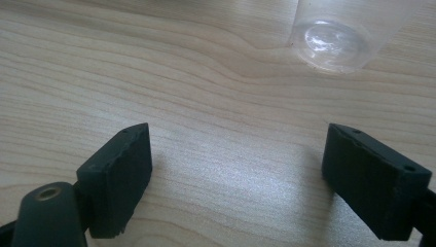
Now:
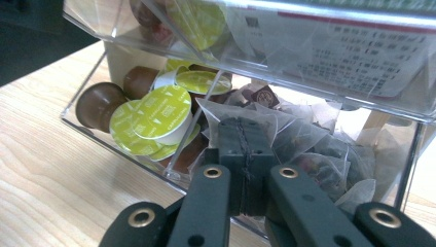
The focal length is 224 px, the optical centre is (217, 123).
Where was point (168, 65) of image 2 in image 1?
out of view
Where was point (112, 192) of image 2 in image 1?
out of view
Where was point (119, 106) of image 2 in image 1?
out of view
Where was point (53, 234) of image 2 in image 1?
out of view
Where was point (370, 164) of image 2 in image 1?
out of view
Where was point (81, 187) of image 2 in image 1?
out of view
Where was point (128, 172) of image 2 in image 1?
out of view
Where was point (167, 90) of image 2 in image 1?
out of view
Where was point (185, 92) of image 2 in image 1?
out of view
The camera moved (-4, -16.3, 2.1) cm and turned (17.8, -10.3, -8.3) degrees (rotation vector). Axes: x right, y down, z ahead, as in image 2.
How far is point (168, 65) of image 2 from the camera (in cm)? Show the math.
In image 1: out of view, so can't triangulate
Depth by eye ≈ 24.5 cm
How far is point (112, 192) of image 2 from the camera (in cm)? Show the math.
In image 1: out of view, so can't triangulate
Depth by eye ≈ 23.4 cm
